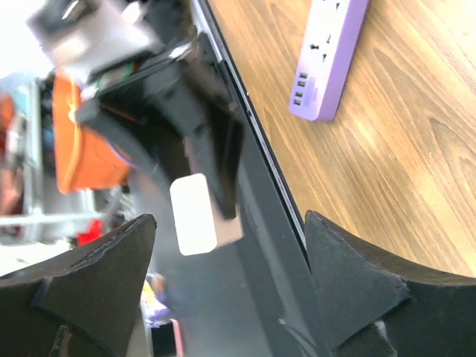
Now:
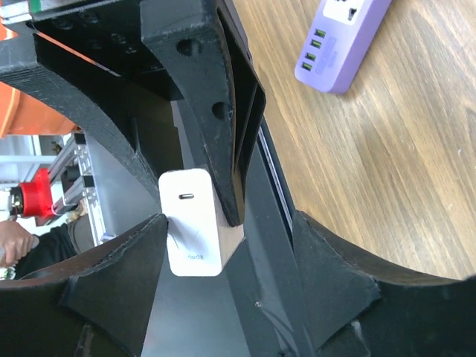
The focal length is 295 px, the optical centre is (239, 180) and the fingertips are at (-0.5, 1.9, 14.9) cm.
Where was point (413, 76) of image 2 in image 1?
[384, 98]
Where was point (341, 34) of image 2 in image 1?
[319, 73]
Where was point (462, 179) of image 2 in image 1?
[437, 178]
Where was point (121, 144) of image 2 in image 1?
[146, 160]
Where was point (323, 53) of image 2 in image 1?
[307, 90]
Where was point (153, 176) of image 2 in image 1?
[168, 182]
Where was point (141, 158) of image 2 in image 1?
[160, 169]
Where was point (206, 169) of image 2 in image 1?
[202, 174]
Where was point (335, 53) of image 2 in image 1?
[316, 88]
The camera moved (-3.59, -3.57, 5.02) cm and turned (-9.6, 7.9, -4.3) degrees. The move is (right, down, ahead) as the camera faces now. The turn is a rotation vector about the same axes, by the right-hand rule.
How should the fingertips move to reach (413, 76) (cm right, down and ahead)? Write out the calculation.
Match in image 1: (384, 98)
Lens distortion: small
Without the rotation = (384, 98) rotated by (9.6, -7.9, 4.3) degrees = (351, 58)
Parallax in x = 351 - 413 = -62 px
Pixels from centre = 351 - 239 = 112 px
Depth = (focal length × move right - pixels from centre × move ahead) / parallax = (295 × (-3.59) - 112 × 5.02) / (-62) = (-1059.05 - 562.24) / (-62) = -1621.29 / (-62) = 26.1 cm
Right of the camera ≈ 15.7 cm
Down from the camera ≈ -9.3 cm
From the fingertips = (right, down, depth) - fingertips = (15.7, -9.3, 26.1) - (-0.5, 1.9, 14.9) = (16.2, -11.2, 11.2) cm
Between the fingers? no
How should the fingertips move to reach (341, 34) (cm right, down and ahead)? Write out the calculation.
Match in image 1: (319, 73)
Lens distortion: small
Without the rotation = (319, 73) rotated by (9.6, -7.9, 4.3) degrees = (291, 23)
Parallax in x = 291 - 341 = -50 px
Pixels from centre = 291 - 239 = 52 px
Depth = (focal length × move right - pixels from centre × move ahead) / parallax = (295 × (-3.59) - 52 × 5.02) / (-50) = (-1059.05 - 261.04) / (-50) = -1320.09 / (-50) = 26.4 cm
Right of the camera ≈ 9.3 cm
Down from the camera ≈ -13.3 cm
From the fingertips = (right, down, depth) - fingertips = (9.3, -13.3, 26.4) - (-0.5, 1.9, 14.9) = (9.8, -15.2, 11.5) cm
Between the fingers? no
